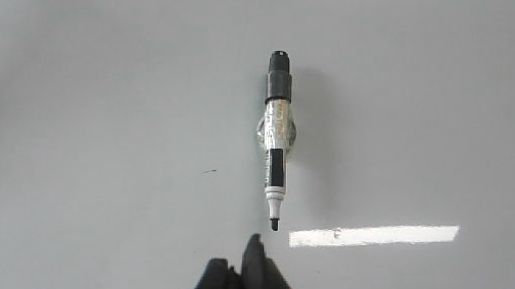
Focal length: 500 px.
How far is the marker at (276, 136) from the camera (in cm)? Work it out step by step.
True size ≈ 13.7 cm
Opposite edges: (276, 51), (276, 230)
Size in pixels = 230 − 51 = 179 px
Depth = focal length × true size ÷ size in pixels = 500 × 13.7 ÷ 179 = 38.3 cm
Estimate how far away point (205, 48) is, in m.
0.405
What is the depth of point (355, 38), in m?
0.402
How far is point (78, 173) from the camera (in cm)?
38.6
